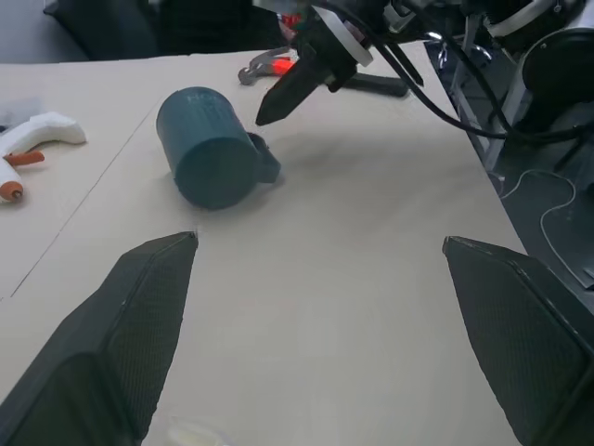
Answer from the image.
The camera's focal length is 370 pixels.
Next: the spot at <111, 325> or the spot at <454, 251>, which is closer to the camera?
Answer:
The spot at <111, 325>.
Distance between the spot at <321, 159> and the spot at <527, 272> please
Answer:
33.7 cm.
The spot at <321, 159> or the spot at <515, 284>: which one is nearer the camera?
Answer:
The spot at <515, 284>.
